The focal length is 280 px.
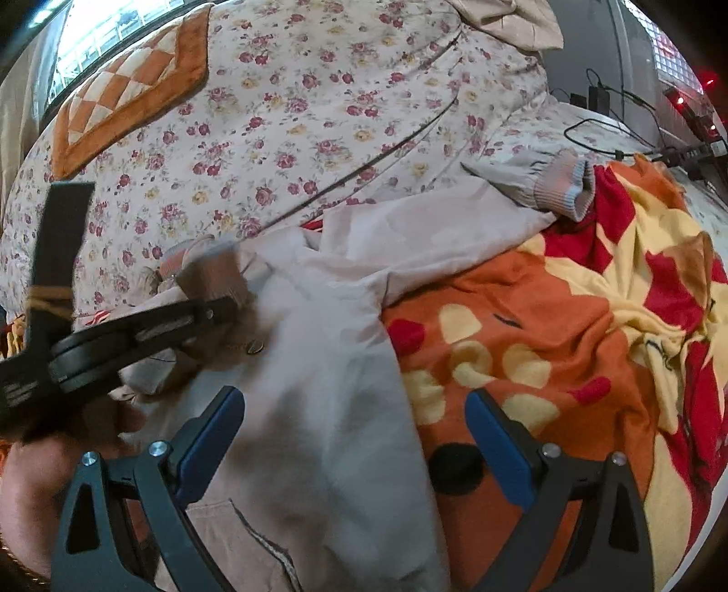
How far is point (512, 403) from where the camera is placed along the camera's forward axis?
11.1 centimetres

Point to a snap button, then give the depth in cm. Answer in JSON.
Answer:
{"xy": [256, 349], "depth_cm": 19.8}

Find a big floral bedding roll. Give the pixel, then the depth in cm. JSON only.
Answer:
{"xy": [319, 114], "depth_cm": 35.6}

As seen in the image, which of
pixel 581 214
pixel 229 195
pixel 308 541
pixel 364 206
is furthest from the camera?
pixel 229 195

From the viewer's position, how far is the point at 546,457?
5.9 cm

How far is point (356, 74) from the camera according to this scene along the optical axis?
0.348 metres

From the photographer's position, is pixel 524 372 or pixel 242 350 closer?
pixel 524 372

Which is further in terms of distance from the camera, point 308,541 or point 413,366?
point 413,366

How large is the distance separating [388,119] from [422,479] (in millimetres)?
447

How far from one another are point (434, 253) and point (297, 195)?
0.249 metres

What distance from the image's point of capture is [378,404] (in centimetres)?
12.7

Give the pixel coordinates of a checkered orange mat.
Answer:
[128, 91]

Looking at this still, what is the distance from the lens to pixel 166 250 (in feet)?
1.162

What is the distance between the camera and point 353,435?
0.406 ft

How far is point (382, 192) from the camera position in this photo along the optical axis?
381mm

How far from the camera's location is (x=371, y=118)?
35.5cm

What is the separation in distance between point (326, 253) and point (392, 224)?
0.071 metres

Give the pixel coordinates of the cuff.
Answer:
[214,273]

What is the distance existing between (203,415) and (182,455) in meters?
0.022

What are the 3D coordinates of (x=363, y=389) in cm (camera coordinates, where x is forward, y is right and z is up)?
(13.6, 0.6, -3.9)

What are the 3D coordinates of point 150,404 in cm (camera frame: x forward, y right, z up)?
(17.0, -16.1, -7.4)
